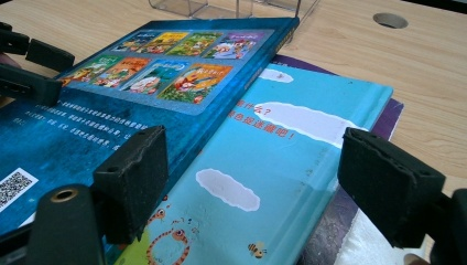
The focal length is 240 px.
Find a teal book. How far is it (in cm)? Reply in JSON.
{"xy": [239, 212], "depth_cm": 10.9}
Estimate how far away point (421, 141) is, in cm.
21.9
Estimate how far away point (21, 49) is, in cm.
24.3
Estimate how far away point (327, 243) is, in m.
0.12
